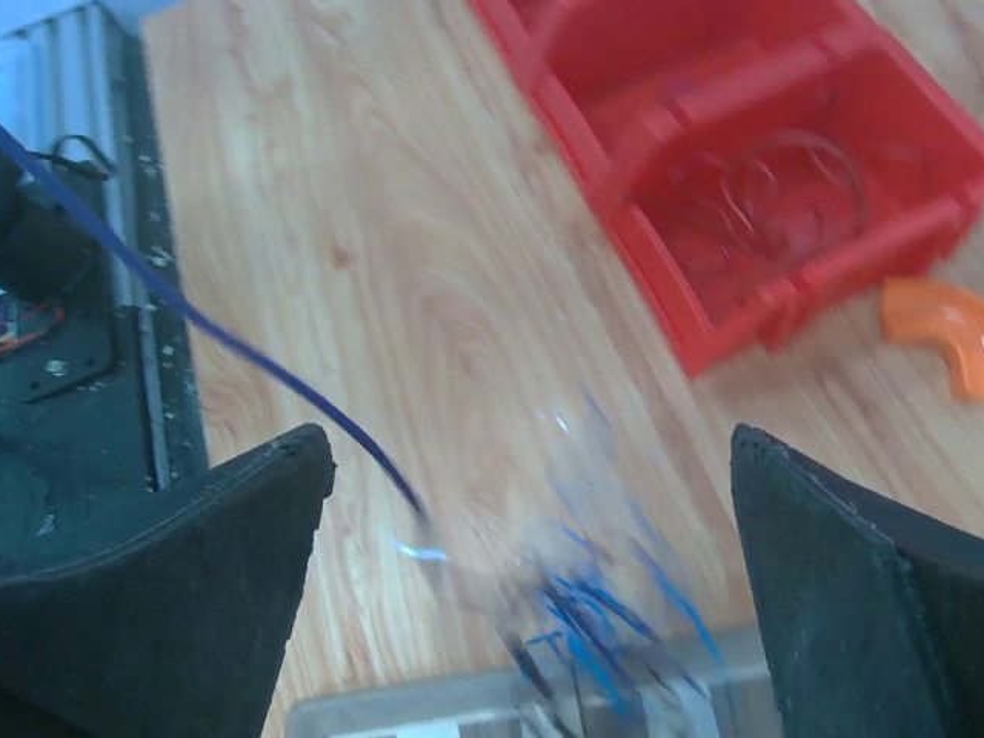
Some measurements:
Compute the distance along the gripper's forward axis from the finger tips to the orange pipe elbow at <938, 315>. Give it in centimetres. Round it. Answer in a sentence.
The approach-axis offset between the TCP and the orange pipe elbow at <938, 315> is 17 cm.
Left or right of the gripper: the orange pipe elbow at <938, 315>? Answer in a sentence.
The side of the gripper that the orange pipe elbow at <938, 315> is on is the right.
